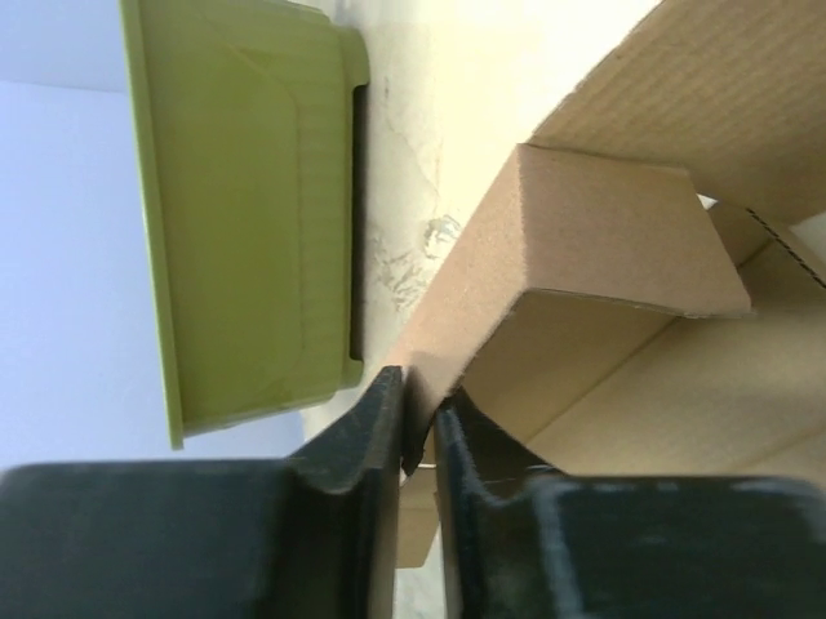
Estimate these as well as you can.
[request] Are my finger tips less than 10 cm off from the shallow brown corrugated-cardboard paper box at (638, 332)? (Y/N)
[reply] Y
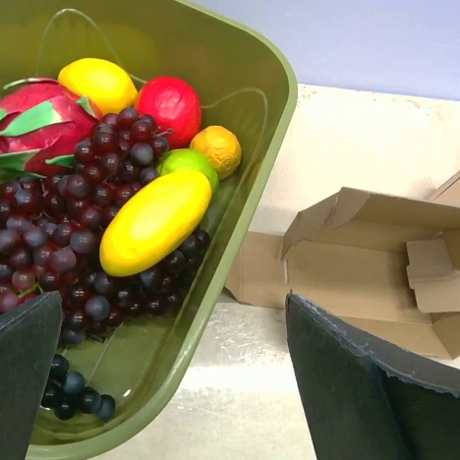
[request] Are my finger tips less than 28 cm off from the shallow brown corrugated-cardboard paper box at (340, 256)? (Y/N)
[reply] N
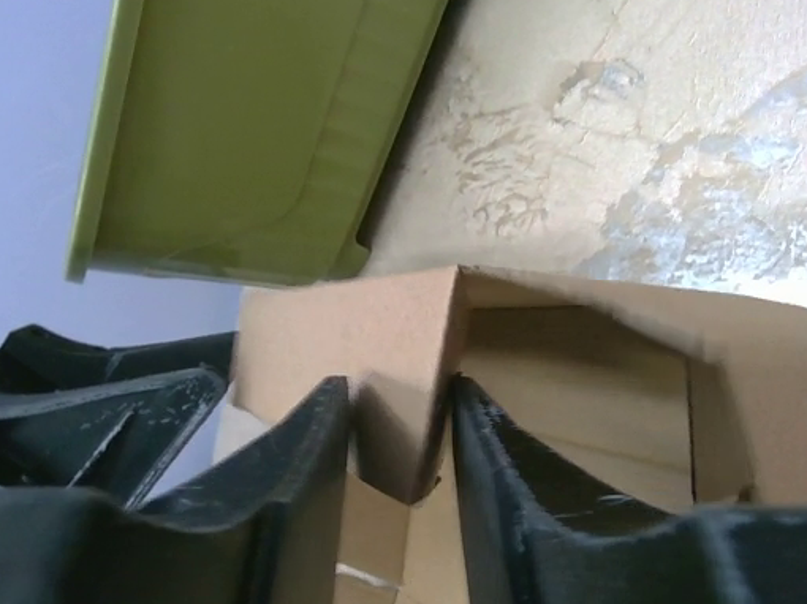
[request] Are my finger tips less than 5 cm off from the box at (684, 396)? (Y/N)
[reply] N
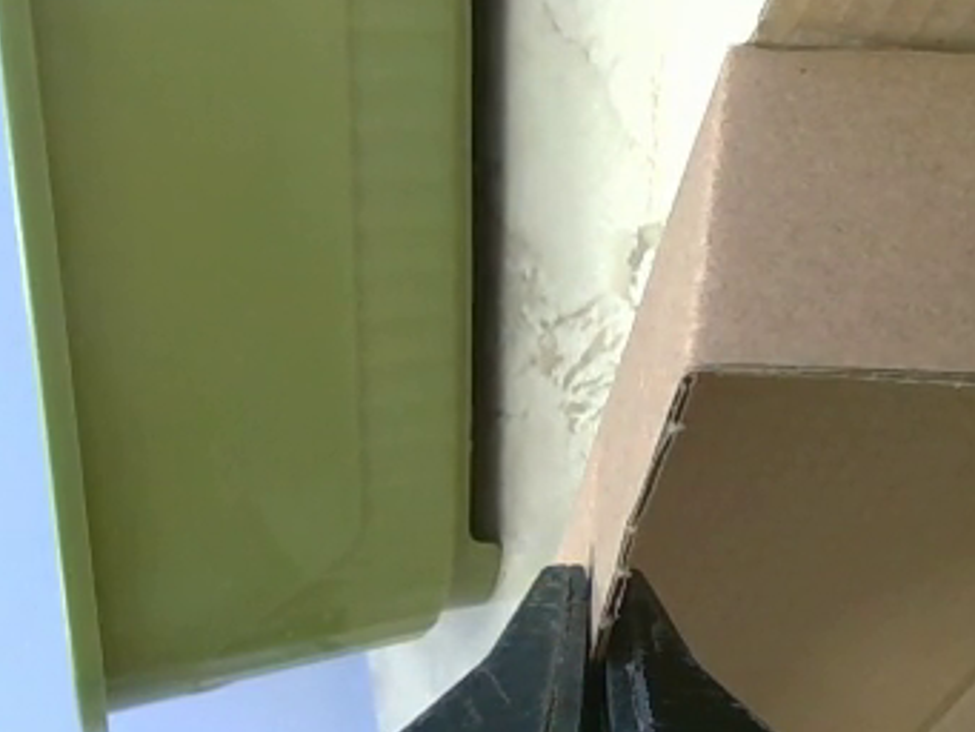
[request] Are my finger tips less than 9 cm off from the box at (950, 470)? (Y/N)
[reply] Y
